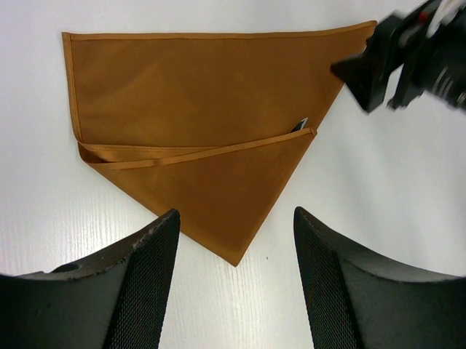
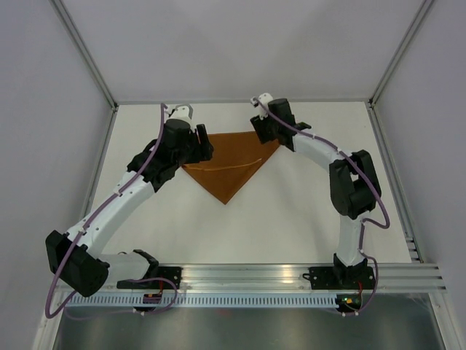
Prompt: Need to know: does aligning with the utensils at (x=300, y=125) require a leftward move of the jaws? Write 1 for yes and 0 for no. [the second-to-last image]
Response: 0

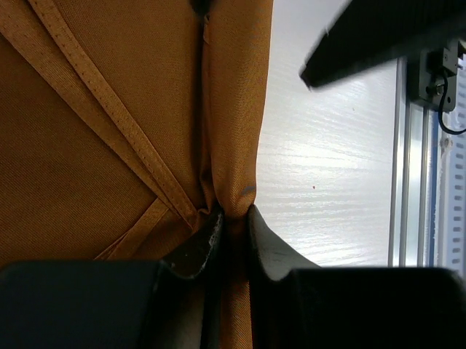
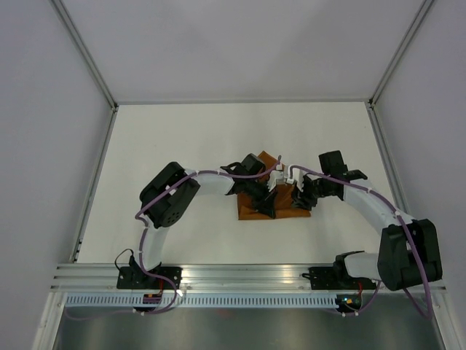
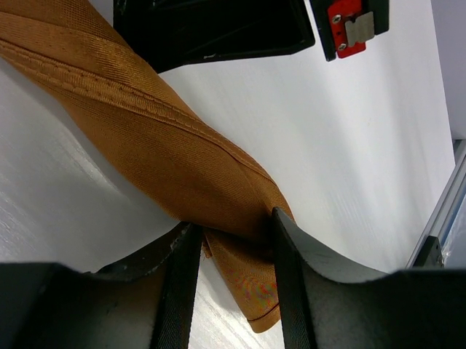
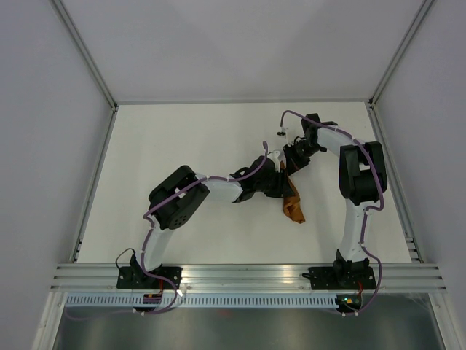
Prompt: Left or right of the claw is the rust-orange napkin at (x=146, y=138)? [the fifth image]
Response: Left

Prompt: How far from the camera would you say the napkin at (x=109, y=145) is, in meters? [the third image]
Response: 0.123 meters

